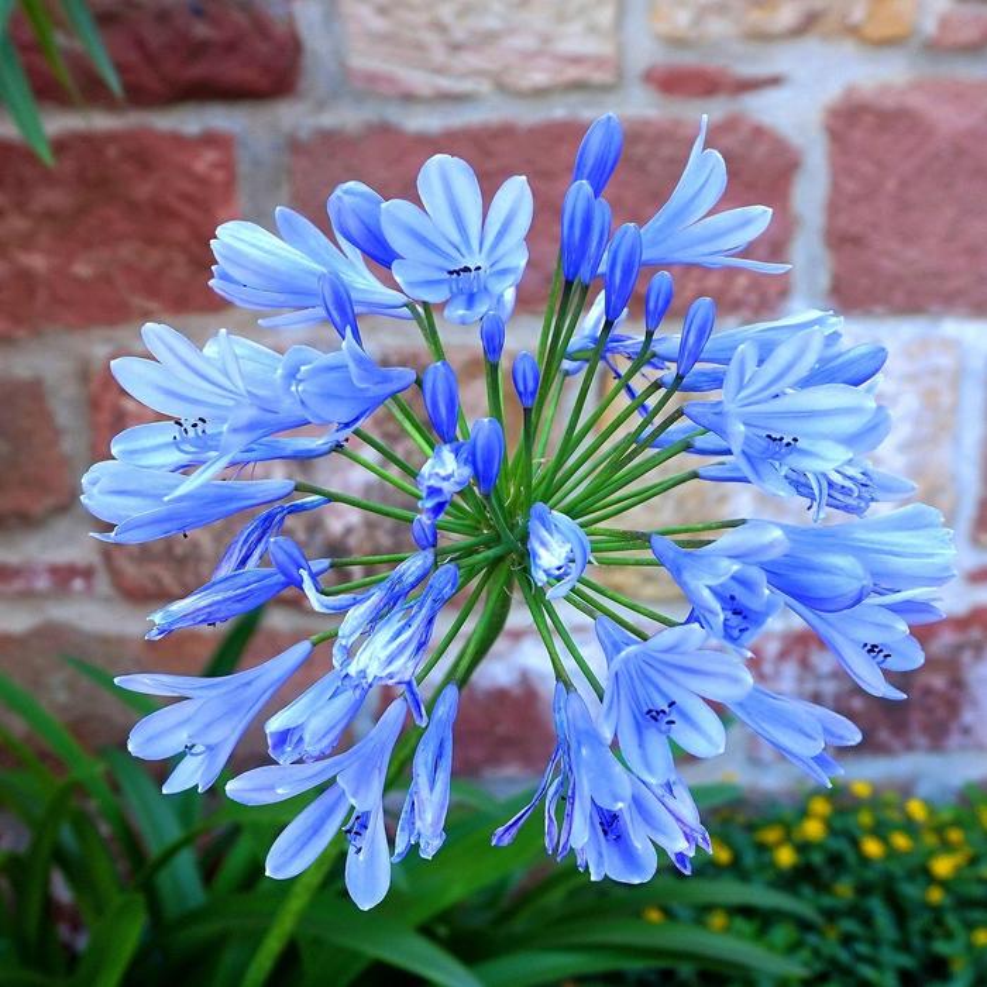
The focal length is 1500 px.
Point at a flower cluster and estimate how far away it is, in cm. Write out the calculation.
Pixel: (519, 511)
Edges: (96, 511), (935, 511)
Apparent size = 935 − 96 = 839 px
Real size ≈ 19.1 cm
Distance from the camera = focal length × real size / apparent size = 1500 × 19.1 / 839 = 34.1 cm
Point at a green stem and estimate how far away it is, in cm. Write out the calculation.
Pixel: (628, 602)
Edges: (580, 578), (676, 625)
Apparent size = √((676 − 580)² + (625 − 578)²) = 107 px
Real size ≈ 2.5 cm
Distance from the camera = focal length × real size / apparent size = 1500 × 2.5 / 107 = 35.0 cm
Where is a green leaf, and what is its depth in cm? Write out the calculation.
Pixel: (671, 945)
Edges: (539, 936), (801, 967)
Apparent size = √((801 − 539)² + (967 − 936)²) = 264 px
Real size ≈ 10.4 cm
Distance from the camera = focal length × real size / apparent size = 1500 × 10.4 / 264 = 59.1 cm
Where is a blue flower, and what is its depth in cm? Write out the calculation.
Pixel: (243, 396)
Edges: (130, 394), (412, 379)
Apparent size = √((412 − 130)² + (394 − 379)²) = 282 px
Real size ≈ 6.2 cm
Distance from the camera = focal length × real size / apparent size = 1500 × 6.2 / 282 = 33.0 cm
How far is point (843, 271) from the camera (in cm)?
70.7
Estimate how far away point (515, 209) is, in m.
0.328
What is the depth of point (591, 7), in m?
0.666
